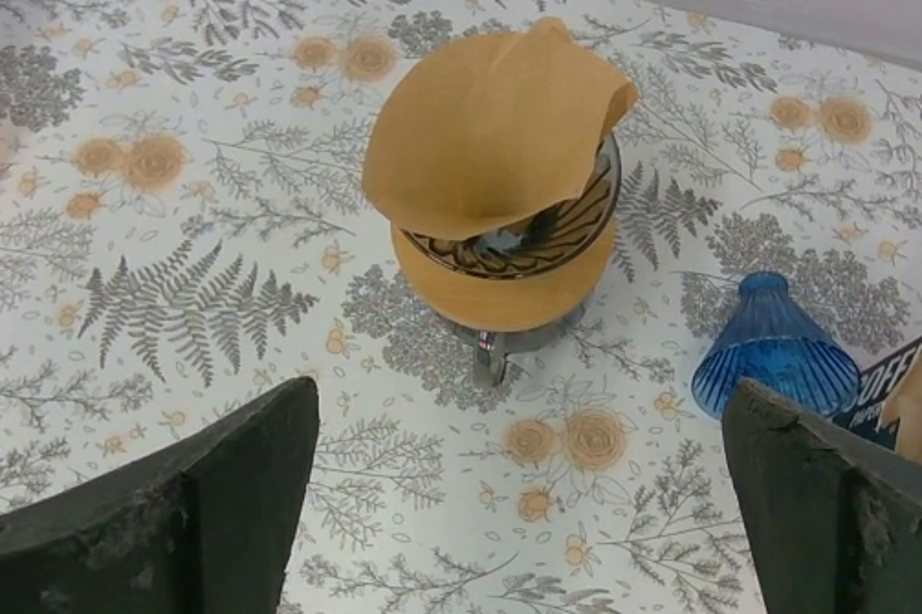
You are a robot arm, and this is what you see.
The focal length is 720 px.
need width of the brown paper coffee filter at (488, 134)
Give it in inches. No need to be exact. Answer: Probably around 4 inches.
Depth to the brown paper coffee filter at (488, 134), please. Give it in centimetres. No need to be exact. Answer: I'd estimate 36 centimetres.
